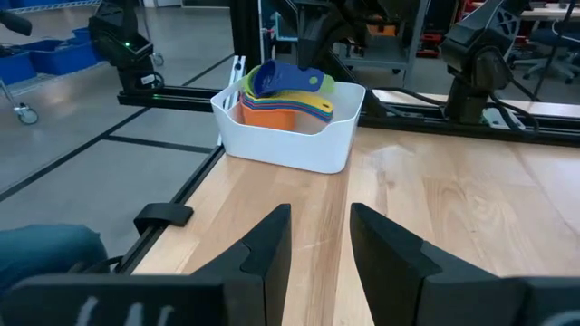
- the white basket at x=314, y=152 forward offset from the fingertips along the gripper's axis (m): 0.257
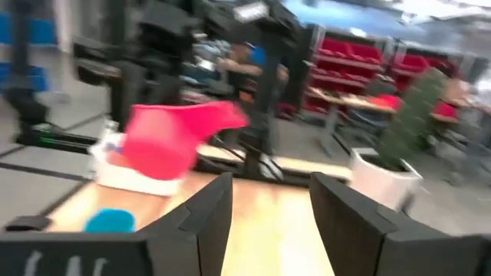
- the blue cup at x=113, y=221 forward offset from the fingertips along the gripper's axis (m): 0.238
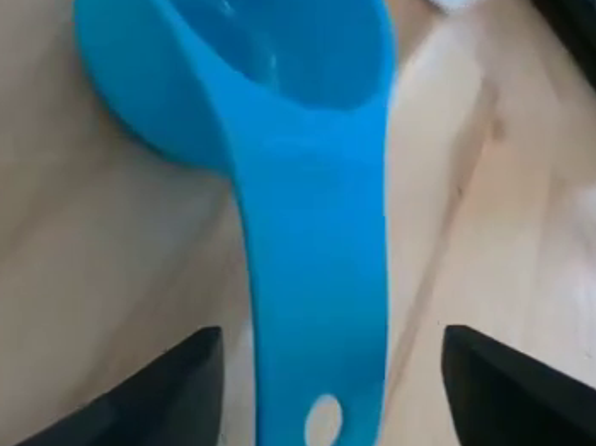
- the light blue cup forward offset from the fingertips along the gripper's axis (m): 0.055
